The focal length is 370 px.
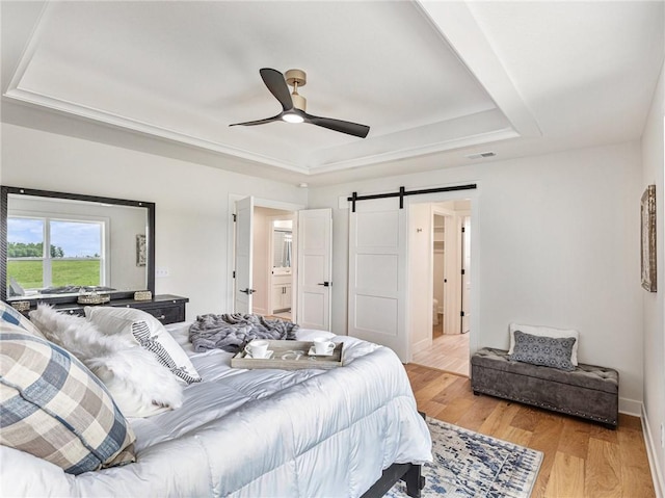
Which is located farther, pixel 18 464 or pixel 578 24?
pixel 578 24

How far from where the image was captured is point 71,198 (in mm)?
3316

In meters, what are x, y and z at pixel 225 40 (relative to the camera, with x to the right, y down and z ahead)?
(-0.64, -1.26, 2.23)

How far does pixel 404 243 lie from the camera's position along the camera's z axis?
183 inches

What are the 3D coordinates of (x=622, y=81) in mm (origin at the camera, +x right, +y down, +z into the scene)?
(1731, -997, 2191)

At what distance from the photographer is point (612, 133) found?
3.03 meters

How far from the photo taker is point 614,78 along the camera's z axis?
2.17 meters

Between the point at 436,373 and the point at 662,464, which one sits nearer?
the point at 662,464

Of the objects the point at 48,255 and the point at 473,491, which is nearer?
the point at 473,491

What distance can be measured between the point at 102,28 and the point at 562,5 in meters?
2.43

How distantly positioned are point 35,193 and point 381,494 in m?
3.48

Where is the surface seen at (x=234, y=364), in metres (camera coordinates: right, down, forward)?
(-0.50, 0.59, 1.88)

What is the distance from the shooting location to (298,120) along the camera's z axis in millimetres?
2516

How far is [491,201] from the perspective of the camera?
398cm

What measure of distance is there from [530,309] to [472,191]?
1.37 meters

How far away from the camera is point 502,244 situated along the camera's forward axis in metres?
3.90

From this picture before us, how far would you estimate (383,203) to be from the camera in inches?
190

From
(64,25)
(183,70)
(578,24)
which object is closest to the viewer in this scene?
(578,24)

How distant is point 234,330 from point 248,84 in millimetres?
1836

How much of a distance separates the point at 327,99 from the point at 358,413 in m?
2.43

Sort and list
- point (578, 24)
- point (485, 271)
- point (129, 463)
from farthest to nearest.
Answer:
point (485, 271) > point (578, 24) > point (129, 463)

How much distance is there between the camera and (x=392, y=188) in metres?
4.76

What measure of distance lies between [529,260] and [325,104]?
99.8 inches
